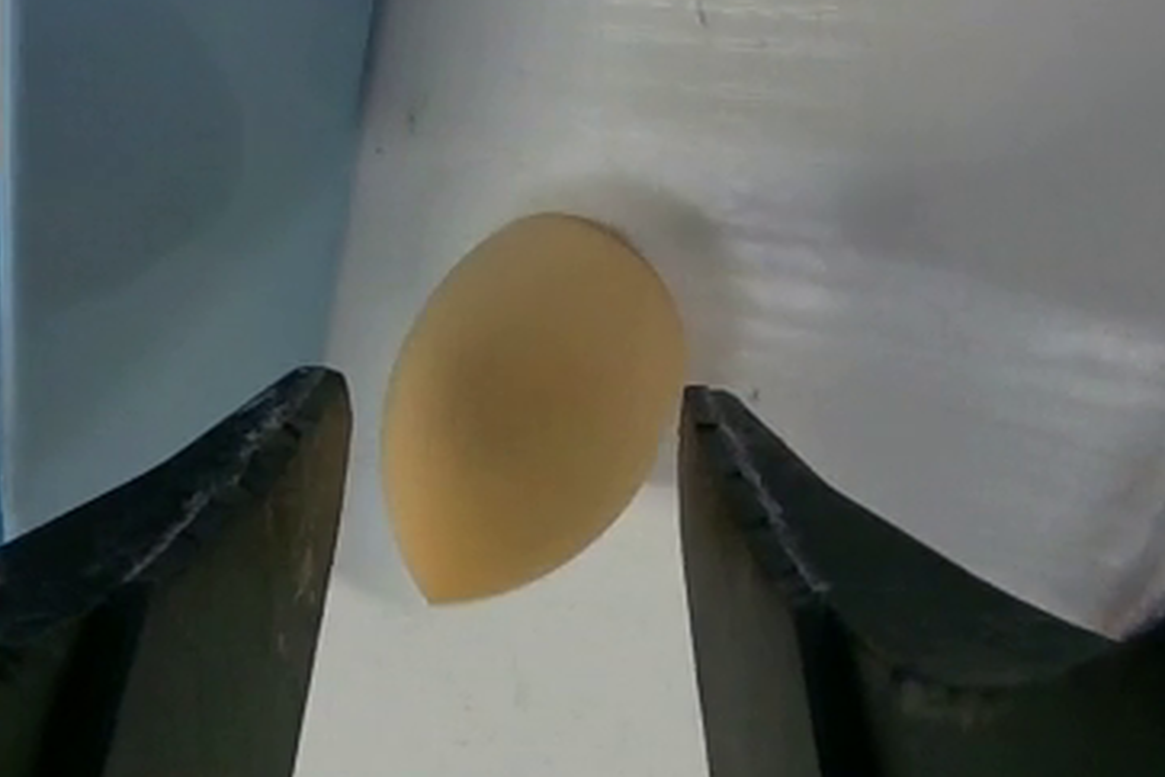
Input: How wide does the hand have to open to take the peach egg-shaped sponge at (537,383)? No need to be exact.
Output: 4cm
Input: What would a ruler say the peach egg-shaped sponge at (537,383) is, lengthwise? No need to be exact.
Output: 5cm
